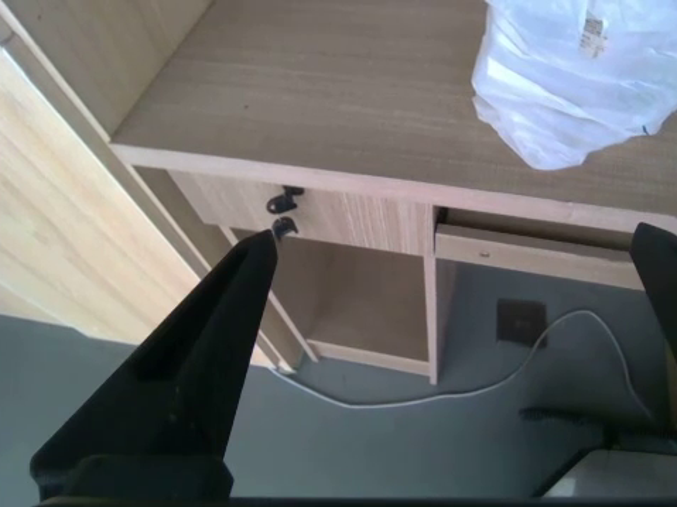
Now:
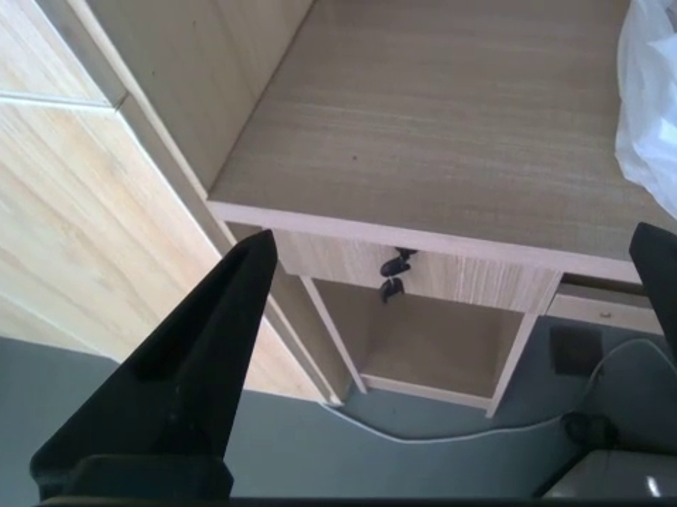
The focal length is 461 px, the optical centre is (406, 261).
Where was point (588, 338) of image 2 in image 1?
[534, 310]
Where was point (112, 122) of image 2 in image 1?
[1, 60]
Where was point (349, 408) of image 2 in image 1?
[302, 376]
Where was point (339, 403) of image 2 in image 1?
[291, 370]
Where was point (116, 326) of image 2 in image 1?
[65, 288]
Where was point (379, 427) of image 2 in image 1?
[328, 393]
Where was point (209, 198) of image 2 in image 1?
[112, 141]
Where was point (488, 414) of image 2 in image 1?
[432, 380]
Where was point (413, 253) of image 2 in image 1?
[301, 192]
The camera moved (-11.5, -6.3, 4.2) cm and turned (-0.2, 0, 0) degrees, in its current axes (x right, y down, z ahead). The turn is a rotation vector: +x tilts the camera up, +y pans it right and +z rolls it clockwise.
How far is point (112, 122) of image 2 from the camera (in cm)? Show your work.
Same point in image 1: (1, 60)
Lens distortion: small
With the camera's turn undone = (1, 60) rotated by (0.2, 0, 0) degrees = (0, 58)
Disparity in x = 0 − 112 = -112 px
Pixels from centre = 0 − 406 = -406 px
Depth = (focal length × move right − pixels from centre × move ahead) ÷ disparity = (461 × (-11.5) − (-406) × 4.2) ÷ (-112) = (-5301.5 − (-1705.2)) ÷ (-112) = -3596.3 ÷ (-112) = 32.1 cm
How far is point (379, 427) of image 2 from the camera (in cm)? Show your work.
Same point in image 1: (328, 393)
Lens distortion: small
With the camera's turn undone = (328, 393) rotated by (0.2, 0, 0) degrees = (328, 391)
Disparity in x = 328 − 379 = -51 px
Pixels from centre = 328 − 406 = -78 px
Depth = (focal length × move right − pixels from centre × move ahead) ÷ disparity = (461 × (-11.5) − (-78) × 4.2) ÷ (-51) = (-5301.5 − (-327.6)) ÷ (-51) = -4973.9 ÷ (-51) = 97.5 cm
